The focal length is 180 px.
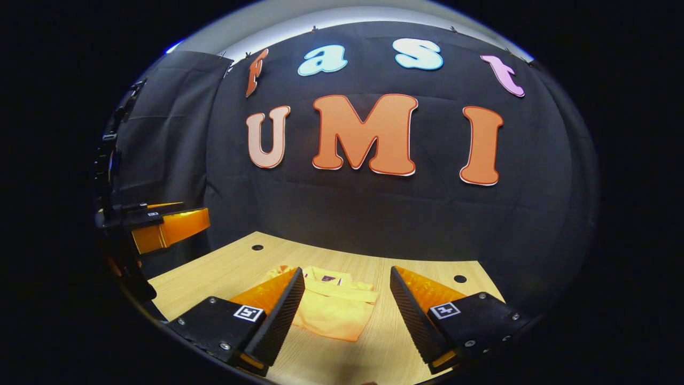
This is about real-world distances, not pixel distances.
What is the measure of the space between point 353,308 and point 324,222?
41.2cm

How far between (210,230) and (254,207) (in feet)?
0.998

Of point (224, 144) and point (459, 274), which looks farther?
point (224, 144)

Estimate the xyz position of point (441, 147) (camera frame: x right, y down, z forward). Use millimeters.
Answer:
(315, -181, 460)

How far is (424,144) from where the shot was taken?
1.566 ft

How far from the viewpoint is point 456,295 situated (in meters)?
0.076

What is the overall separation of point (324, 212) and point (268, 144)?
42.0 cm

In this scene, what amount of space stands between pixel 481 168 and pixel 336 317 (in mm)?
645

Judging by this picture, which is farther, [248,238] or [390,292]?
[248,238]

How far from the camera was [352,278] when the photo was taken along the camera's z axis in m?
0.492

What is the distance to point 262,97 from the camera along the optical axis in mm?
622

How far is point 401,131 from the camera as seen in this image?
0.490m

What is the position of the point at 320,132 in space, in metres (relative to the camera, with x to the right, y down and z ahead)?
(-0.080, -0.269, 0.586)

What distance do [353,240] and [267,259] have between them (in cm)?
35.1

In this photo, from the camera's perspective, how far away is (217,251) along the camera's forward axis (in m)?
0.550

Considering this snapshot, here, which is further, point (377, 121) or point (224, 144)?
point (224, 144)

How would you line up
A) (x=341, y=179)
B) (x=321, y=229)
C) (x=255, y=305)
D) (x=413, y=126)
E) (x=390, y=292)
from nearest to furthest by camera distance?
(x=255, y=305), (x=390, y=292), (x=413, y=126), (x=341, y=179), (x=321, y=229)

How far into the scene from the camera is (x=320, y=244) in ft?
2.373

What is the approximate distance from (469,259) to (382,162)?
1.885 feet

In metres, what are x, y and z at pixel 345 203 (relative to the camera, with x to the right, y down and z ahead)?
(0.011, 0.026, 0.629)

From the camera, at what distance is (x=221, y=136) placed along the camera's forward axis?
66.6 cm

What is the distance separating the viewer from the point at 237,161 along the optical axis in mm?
728

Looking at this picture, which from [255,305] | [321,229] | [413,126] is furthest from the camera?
[321,229]
